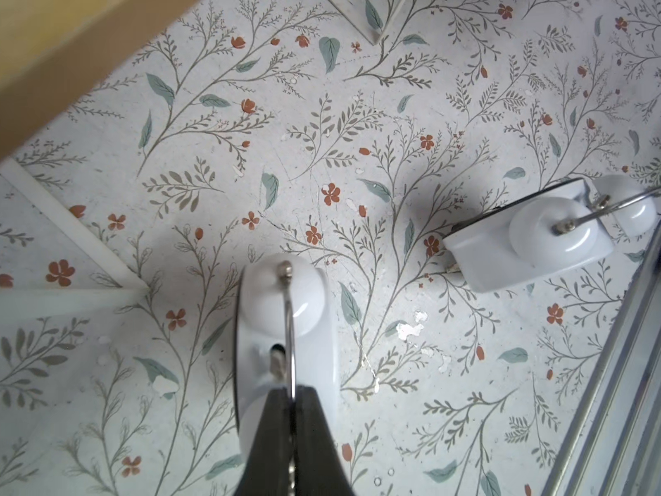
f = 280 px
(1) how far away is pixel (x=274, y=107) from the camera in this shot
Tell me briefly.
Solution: Along the camera's viewing axis, pixel (x=274, y=107) is 0.220m out.
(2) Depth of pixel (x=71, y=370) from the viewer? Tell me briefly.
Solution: The scene depth at pixel (x=71, y=370) is 0.158m.
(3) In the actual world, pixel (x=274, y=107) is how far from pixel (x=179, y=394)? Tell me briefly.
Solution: A string stretched from pixel (x=274, y=107) to pixel (x=179, y=394) would measure 0.211m.
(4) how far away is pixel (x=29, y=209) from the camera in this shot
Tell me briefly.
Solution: The scene depth at pixel (x=29, y=209) is 0.160m.
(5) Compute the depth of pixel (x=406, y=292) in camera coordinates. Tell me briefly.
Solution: Along the camera's viewing axis, pixel (x=406, y=292) is 0.235m out.
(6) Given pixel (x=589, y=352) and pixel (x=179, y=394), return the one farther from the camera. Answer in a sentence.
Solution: Between pixel (x=589, y=352) and pixel (x=179, y=394), the one lying at greater depth is pixel (x=589, y=352).
